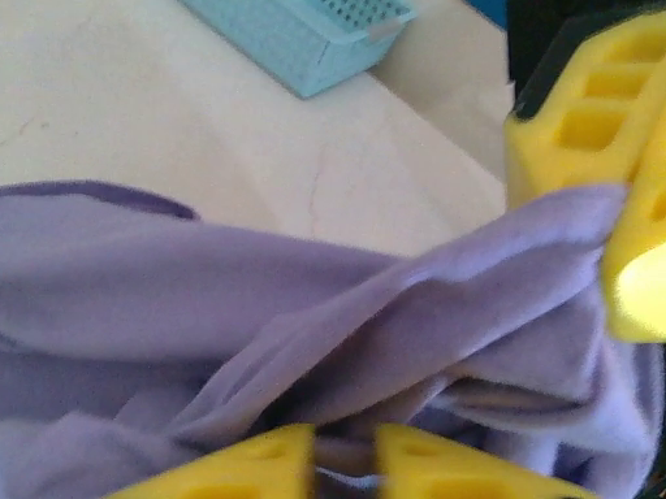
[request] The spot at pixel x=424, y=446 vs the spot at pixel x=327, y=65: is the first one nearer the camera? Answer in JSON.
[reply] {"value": true}
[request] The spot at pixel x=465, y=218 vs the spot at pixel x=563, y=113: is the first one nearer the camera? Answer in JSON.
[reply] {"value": false}
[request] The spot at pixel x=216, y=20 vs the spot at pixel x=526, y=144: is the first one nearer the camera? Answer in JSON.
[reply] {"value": false}
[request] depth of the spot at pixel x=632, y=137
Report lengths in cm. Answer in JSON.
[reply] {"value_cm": 8.3}
